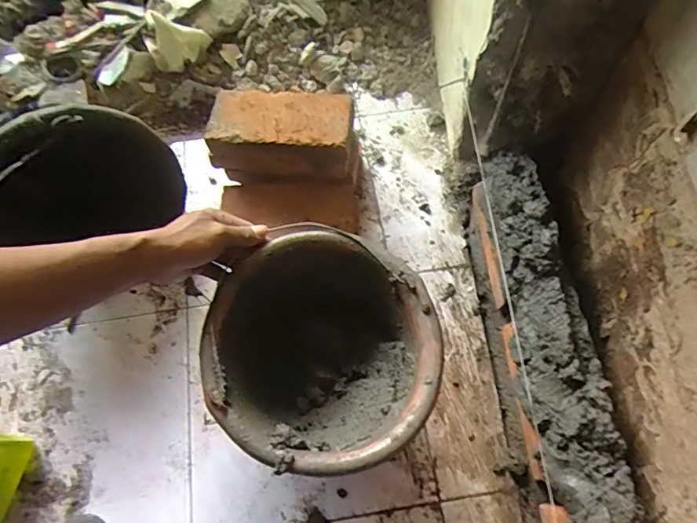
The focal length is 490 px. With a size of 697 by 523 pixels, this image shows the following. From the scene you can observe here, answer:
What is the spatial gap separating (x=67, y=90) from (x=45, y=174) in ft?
0.592

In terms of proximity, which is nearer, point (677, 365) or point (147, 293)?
point (677, 365)

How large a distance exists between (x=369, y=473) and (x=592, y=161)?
0.483 metres

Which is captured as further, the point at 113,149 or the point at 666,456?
the point at 113,149

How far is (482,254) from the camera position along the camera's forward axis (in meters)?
0.701

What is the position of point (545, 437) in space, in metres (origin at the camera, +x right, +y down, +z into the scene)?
(0.222, 0.198, 0.550)

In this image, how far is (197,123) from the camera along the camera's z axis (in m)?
0.836

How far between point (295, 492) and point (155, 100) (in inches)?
26.40

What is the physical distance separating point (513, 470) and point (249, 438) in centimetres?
34.0

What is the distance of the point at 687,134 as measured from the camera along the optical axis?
1.389 feet

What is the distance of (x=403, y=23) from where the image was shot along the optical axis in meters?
0.903

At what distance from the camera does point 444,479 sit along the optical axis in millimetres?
603

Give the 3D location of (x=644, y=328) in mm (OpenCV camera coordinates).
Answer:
(319, 72, 524)

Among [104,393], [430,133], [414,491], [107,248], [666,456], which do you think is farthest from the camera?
[430,133]

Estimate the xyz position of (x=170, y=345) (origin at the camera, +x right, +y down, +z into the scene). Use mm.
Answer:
(-248, 118, 677)

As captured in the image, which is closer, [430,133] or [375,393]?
[375,393]

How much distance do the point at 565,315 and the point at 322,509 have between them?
373 mm

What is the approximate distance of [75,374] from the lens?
66.6 cm

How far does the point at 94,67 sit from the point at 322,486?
750 mm

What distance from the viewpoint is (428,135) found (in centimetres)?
81.7

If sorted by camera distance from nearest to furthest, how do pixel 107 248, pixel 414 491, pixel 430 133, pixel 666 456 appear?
pixel 107 248 < pixel 666 456 < pixel 414 491 < pixel 430 133

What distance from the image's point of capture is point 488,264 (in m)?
0.683

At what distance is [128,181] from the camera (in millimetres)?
712
